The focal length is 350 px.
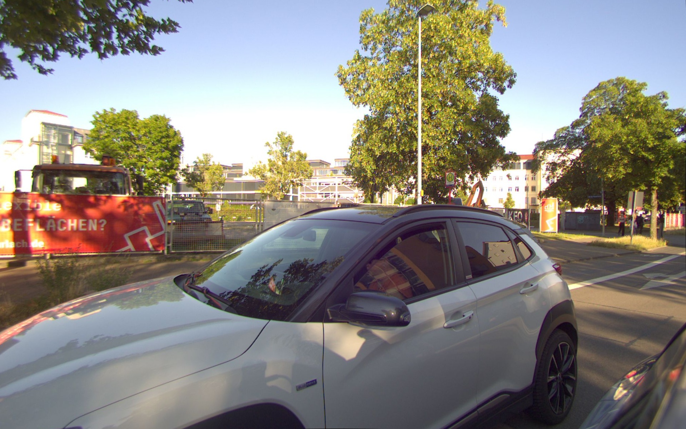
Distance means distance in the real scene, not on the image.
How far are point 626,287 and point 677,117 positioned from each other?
54.5 ft

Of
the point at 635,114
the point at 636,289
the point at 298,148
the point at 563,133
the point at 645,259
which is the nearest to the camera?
the point at 636,289

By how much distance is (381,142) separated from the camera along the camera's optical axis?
16632mm

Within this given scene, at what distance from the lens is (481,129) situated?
663 inches

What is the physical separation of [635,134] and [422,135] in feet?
45.2

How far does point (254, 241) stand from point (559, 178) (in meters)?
44.6

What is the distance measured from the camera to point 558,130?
39.2 m

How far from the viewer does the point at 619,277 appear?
29.6ft

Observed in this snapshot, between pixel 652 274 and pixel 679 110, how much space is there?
15.3 metres

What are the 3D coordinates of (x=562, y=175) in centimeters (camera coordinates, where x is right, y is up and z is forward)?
(2455, 368, 3879)

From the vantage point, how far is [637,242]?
18.2 metres

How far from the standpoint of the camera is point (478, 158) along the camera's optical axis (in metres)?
18.7

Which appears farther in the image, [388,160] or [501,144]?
[388,160]

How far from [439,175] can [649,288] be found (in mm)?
10861

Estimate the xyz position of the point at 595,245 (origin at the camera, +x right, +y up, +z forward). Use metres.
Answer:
(12.87, -1.71, 17.78)

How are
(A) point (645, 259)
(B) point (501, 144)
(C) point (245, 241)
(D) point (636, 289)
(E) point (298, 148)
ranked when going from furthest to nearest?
(E) point (298, 148) → (B) point (501, 144) → (A) point (645, 259) → (D) point (636, 289) → (C) point (245, 241)

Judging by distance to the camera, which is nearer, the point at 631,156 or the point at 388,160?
the point at 388,160

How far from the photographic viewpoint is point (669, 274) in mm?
9711

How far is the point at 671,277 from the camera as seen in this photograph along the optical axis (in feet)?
29.8

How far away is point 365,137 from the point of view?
17844 millimetres

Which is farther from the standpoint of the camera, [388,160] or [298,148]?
[298,148]

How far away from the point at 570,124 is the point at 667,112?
20843 mm

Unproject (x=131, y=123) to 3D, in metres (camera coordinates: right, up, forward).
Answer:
(-15.73, 6.40, 27.00)
